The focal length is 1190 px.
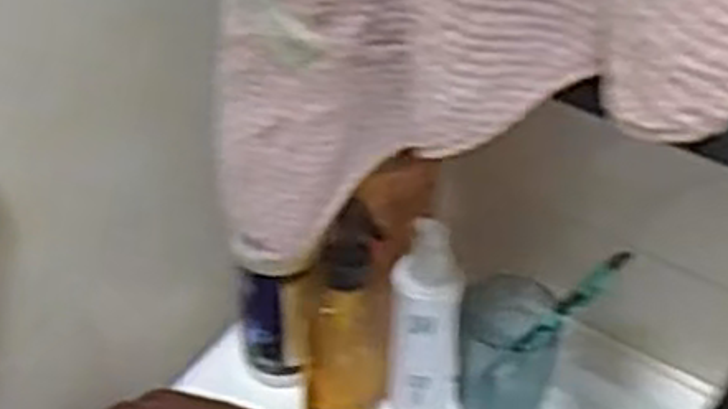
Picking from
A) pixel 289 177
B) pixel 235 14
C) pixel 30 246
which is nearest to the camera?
pixel 235 14

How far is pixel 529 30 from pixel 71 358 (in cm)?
43.1

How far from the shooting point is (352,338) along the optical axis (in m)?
0.806

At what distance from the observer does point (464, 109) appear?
0.567 m

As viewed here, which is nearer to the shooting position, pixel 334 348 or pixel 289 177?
pixel 289 177

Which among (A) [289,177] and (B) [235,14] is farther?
(A) [289,177]

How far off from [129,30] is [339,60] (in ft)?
0.842

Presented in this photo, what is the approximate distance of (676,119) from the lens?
1.475 ft

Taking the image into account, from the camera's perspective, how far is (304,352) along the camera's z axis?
811 mm

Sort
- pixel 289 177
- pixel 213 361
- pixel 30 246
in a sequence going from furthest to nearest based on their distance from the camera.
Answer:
1. pixel 213 361
2. pixel 30 246
3. pixel 289 177

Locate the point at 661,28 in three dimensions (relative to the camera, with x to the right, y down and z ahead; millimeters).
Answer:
(102, -61, 435)

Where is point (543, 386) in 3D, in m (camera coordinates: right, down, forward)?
(0.127, 0.131, 0.861)

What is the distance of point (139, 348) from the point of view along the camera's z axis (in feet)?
2.844

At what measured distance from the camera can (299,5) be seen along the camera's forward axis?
57.2 centimetres

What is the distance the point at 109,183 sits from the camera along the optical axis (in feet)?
2.706

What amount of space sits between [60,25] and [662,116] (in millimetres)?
452

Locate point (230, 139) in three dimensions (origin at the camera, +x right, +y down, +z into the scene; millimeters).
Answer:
(-71, -34, 626)

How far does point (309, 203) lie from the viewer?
2.148 ft

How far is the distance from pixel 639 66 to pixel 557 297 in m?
0.380

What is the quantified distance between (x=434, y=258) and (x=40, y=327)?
0.897 feet

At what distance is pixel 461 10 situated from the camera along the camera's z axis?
53.6cm

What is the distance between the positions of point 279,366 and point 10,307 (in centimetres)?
19.9
